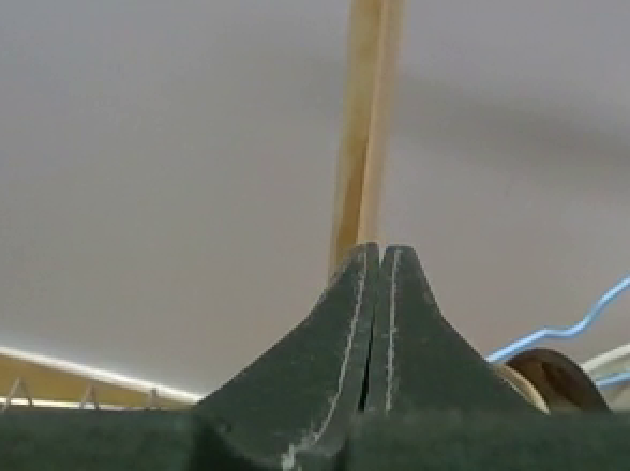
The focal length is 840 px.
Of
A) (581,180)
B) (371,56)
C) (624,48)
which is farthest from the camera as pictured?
(581,180)

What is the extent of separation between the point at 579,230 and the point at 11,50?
47.2cm

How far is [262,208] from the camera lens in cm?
71.8

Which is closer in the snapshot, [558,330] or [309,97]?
[309,97]

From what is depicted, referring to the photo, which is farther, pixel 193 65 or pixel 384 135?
pixel 193 65

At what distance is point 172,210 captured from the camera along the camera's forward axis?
0.751 metres

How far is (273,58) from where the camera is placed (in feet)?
2.048

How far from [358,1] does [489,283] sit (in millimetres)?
337

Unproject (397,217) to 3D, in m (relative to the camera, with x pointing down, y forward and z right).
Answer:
(-0.015, 0.675, 0.067)

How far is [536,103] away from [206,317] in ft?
1.291

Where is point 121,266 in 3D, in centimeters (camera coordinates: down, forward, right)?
(2.7, 81.4, -17.7)

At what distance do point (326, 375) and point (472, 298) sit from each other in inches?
24.62

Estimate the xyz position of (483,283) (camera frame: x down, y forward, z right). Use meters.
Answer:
(0.039, 0.688, 0.139)

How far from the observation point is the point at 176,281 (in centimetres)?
80.5

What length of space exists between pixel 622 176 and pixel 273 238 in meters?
0.300

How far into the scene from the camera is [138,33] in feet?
2.123

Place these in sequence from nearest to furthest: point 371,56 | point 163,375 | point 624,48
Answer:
point 371,56
point 624,48
point 163,375

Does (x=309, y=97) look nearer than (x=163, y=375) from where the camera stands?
Yes

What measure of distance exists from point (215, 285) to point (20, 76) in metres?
0.246

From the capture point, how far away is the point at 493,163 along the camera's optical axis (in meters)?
0.615

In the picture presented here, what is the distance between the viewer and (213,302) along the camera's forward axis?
807 mm

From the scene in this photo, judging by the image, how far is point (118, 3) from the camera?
2.084ft

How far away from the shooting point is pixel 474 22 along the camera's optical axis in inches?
21.73
